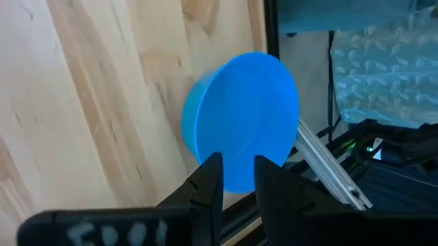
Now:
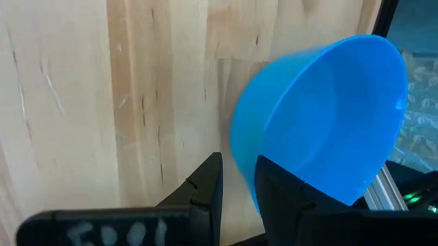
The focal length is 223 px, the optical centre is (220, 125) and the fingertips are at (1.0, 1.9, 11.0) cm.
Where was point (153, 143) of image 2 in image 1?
[126, 152]
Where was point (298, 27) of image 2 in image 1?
[207, 47]
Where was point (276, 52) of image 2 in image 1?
[196, 67]
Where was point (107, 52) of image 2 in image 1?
[76, 98]
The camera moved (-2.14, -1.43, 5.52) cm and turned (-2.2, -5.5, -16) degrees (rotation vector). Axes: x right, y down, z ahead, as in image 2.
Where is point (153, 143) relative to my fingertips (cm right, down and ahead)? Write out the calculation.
In image 1: (126, 152)
Lens distortion: small
With the camera's turn undone = (126, 152) rotated by (2.2, 5.5, 16) degrees = (148, 120)
Shift in y = 120 - 143 = -23 px
Pixels from centre = 120 - 125 = -5 px
Depth = (focal length × move down - pixels from centre × move ahead) / shift = (223 × (-1.43) - (-5) × 5.52) / (-23) = (-318.89 - (-27.6)) / (-23) = -291.29 / (-23) = 12.7 cm
Right of the camera = (x - centre x) × depth / focal length = (153 - 220) × 12.7 / 223 = -3.8 cm
Down from the camera = (y - centre y) × depth / focal length = (143 - 125) × 12.7 / 223 = 1.0 cm
Offset = (right, down, depth) - fingertips = (-3.8, 1.0, 12.7) - (1.0, 1.9, 11.0) = (-4.8, -0.9, 1.7) cm
Would closing now pinch that exact spot? no
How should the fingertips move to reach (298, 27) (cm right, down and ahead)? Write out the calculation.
In image 1: (207, 47)
Lens distortion: small
With the camera's turn undone = (207, 47) rotated by (2.2, 5.5, 16) degrees = (252, 39)
Shift in x = 252 - 298 = -46 px
Pixels from centre = 252 - 220 = 32 px
Depth = (focal length × move right - pixels from centre × move ahead) / shift = (223 × (-2.14) - 32 × 5.52) / (-46) = (-477.22 - 176.64) / (-46) = -653.86 / (-46) = 14.2 cm
Right of the camera = (x - centre x) × depth / focal length = (298 - 220) × 14.2 / 223 = 5.0 cm
Down from the camera = (y - centre y) × depth / focal length = (27 - 125) × 14.2 / 223 = -6.2 cm
Offset = (right, down, depth) - fingertips = (5.0, -6.2, 14.2) - (1.0, 1.9, 11.0) = (4.0, -8.1, 3.2) cm
Would closing now pinch that exact spot? no
